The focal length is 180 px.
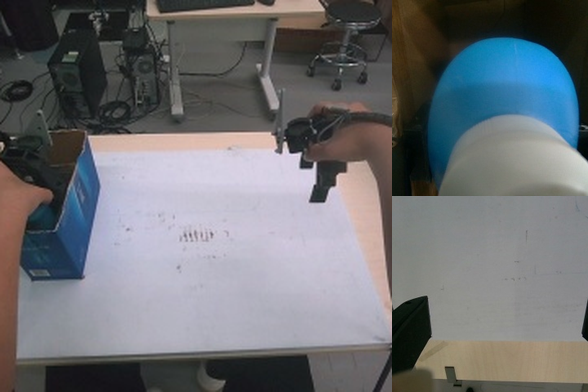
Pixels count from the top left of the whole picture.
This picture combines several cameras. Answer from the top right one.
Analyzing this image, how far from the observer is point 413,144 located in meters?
0.081

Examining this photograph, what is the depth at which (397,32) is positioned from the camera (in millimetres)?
77

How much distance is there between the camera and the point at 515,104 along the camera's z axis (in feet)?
0.247

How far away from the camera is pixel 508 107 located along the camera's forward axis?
75 millimetres

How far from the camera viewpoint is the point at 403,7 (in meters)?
0.086

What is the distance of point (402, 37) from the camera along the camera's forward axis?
80 millimetres

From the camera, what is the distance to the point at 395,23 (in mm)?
76

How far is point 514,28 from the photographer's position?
0.214m

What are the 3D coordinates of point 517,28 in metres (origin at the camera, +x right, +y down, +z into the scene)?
(0.032, -0.082, 0.214)

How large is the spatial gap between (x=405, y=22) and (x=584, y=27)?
0.309ft

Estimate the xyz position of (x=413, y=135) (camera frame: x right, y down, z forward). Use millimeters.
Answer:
(-36, 17, 80)
